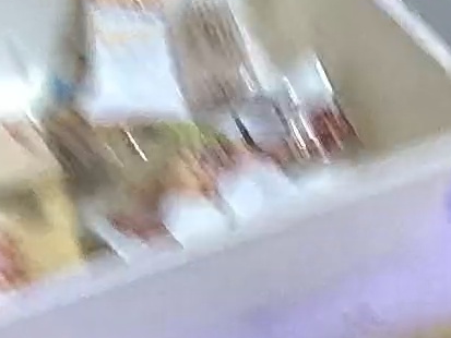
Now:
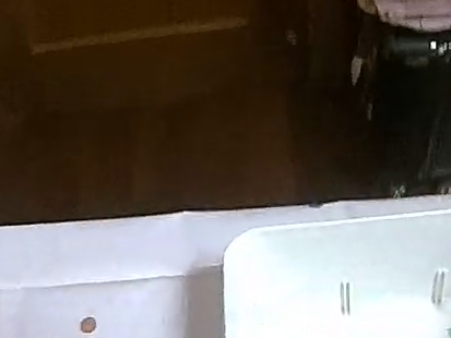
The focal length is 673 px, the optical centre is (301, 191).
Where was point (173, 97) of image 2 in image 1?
out of view
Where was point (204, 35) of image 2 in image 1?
out of view
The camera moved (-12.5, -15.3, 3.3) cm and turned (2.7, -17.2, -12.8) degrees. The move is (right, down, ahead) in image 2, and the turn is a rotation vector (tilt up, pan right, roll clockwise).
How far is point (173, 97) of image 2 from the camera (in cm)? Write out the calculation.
Match in image 1: out of view, so can't triangulate
Depth ≈ 163.6 cm
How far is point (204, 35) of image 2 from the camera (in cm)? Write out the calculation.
Match in image 1: out of view, so can't triangulate
Depth ≈ 152.4 cm
